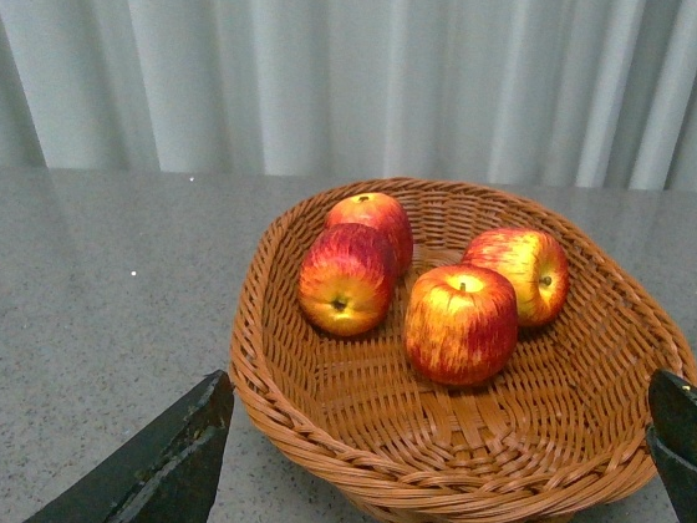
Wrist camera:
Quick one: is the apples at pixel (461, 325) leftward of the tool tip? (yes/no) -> no
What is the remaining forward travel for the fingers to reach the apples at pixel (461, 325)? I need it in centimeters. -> 14.1
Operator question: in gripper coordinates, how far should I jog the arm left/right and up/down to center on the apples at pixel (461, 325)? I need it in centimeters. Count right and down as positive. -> 3.1, 8.9
